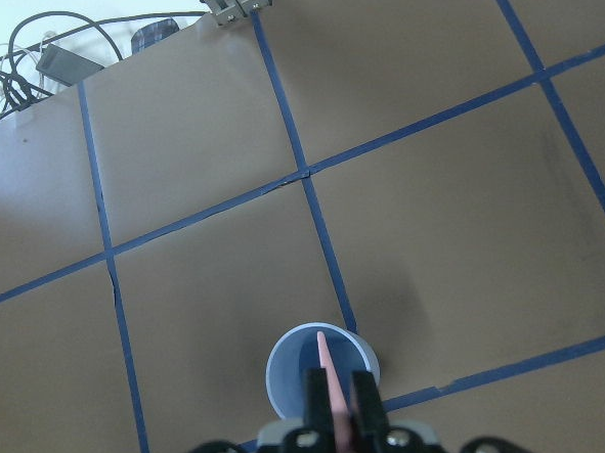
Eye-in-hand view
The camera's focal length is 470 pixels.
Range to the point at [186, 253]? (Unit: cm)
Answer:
51.4
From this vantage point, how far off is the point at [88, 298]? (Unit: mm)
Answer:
541
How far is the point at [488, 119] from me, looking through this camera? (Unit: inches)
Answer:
17.5
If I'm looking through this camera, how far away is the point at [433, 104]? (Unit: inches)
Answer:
18.3
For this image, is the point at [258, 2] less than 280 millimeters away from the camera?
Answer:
Nope.
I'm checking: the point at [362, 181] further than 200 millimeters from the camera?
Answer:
Yep.
